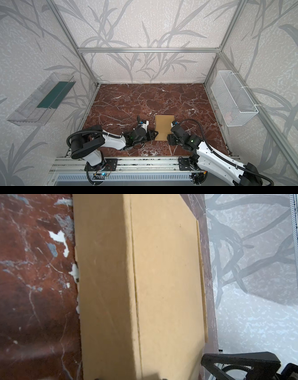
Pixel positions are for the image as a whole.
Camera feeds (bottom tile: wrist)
1. Is point (165, 231) further back in the scene than point (292, 215)?
Nope.
2. How far away from the viewer does the paper box @ (163, 273) sit?
Around 4.6 inches.
3. How far away from the viewer does point (44, 202) sit?
Around 3.8 inches.
